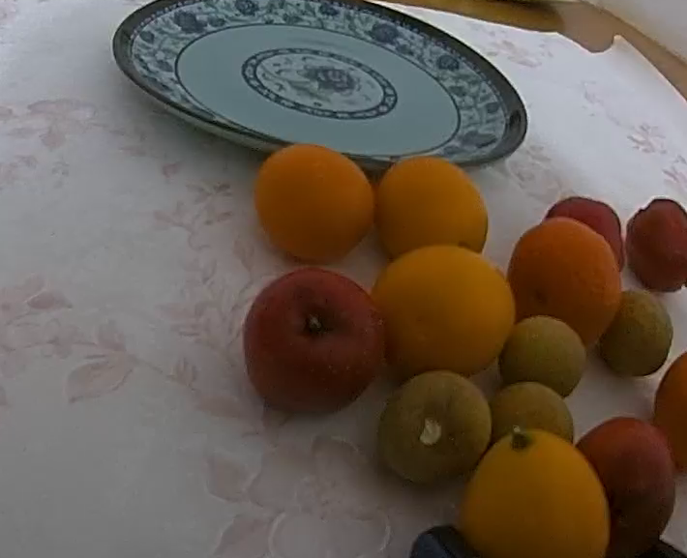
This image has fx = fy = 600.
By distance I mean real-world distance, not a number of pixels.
<question>Quick check: how far is the spot at [534, 220] from the spot at [172, 104]?</question>
<answer>136 millimeters</answer>
<question>i need the depth for the spot at [223, 313]</question>
<answer>149 millimeters</answer>
<question>Compare the depth of the spot at [408, 313] and the spot at [211, 505]; which is closer to the camera?</question>
<answer>the spot at [211, 505]</answer>
<question>Which one is more distant from the lens: the spot at [534, 220] or the spot at [97, 437]?</question>
<answer>the spot at [534, 220]</answer>
